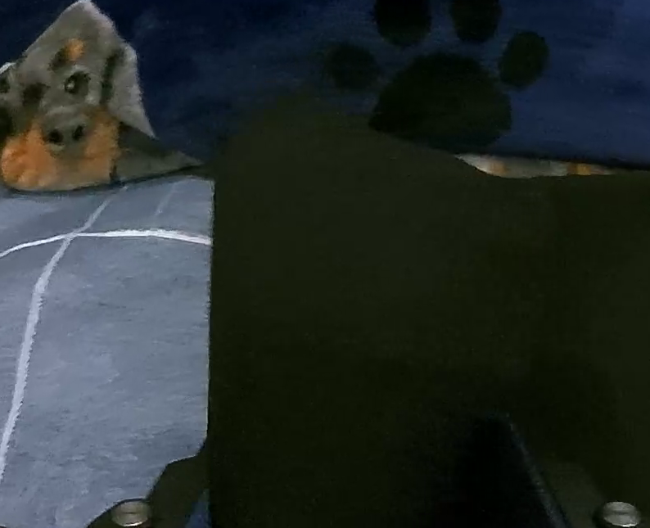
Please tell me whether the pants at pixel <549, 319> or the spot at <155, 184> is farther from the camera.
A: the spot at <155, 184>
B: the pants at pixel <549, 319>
A
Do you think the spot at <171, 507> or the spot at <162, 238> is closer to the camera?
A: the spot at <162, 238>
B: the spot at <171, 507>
B
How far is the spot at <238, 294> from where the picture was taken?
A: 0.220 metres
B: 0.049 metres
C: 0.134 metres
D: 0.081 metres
C
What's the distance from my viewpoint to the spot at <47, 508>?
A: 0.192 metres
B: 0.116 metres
B
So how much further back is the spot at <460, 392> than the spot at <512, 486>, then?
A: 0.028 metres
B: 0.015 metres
A
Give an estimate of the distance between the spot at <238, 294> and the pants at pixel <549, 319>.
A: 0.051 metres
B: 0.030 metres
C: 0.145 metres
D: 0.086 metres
D
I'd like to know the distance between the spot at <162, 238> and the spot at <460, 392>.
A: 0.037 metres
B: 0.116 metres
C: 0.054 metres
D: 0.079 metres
B
